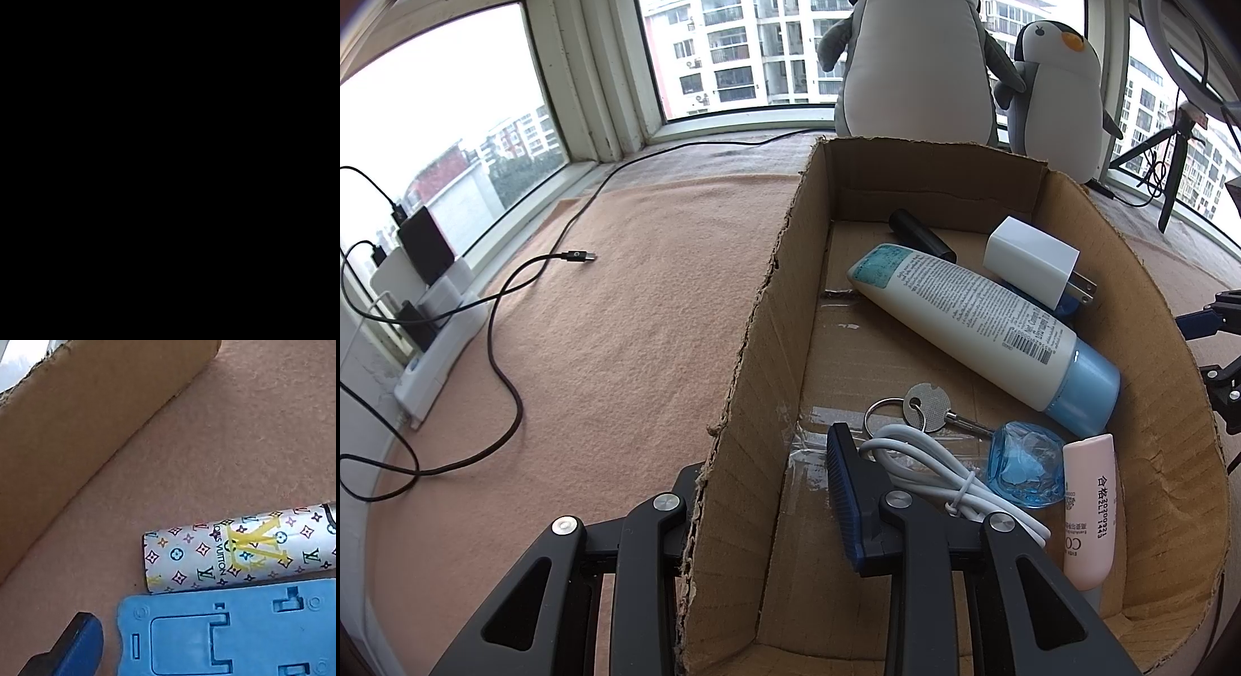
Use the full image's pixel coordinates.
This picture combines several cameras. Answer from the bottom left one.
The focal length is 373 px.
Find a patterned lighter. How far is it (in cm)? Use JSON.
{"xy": [259, 546], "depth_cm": 12.3}
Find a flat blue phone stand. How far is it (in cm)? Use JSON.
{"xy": [231, 648], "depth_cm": 11.5}
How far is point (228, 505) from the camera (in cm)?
14.1
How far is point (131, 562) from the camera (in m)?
0.14
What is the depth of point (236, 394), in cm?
16.2
